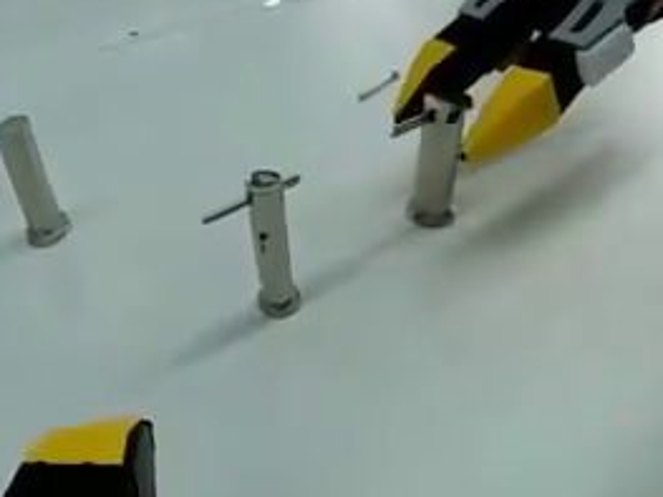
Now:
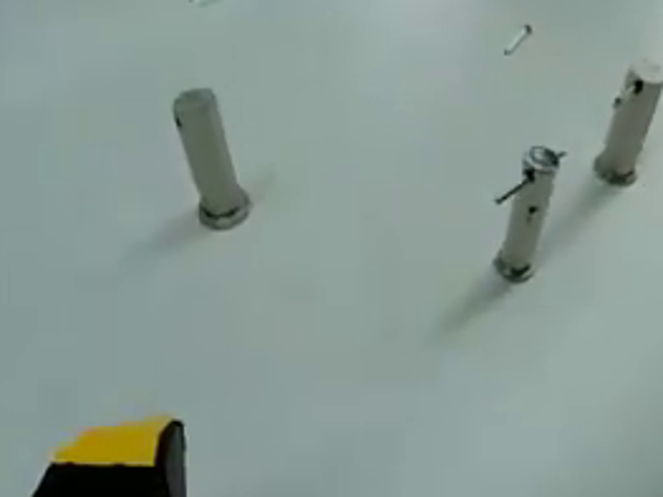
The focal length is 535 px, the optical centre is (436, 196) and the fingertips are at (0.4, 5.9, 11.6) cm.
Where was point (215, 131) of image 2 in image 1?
[31, 156]
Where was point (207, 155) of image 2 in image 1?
[27, 178]
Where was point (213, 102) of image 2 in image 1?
[27, 129]
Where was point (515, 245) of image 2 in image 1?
[268, 278]
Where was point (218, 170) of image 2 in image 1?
[36, 192]
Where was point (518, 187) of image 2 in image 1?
[234, 210]
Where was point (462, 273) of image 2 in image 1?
[226, 304]
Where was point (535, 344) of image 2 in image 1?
[276, 379]
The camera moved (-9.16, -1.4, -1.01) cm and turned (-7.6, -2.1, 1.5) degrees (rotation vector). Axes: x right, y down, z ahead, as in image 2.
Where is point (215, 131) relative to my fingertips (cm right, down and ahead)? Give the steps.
In image 1: (31, 156)
Lens distortion: too large to triangulate
Depth ≈ 21.1 cm
Right of the camera ≈ -9.4 cm
Down from the camera ≈ -2.8 cm
Offset = (right, down, depth) − fingertips = (-9.4, -2.8, 21.1) − (0.4, 5.9, 11.6) = (-9.8, -8.7, 9.5) cm
Between the fingers? no
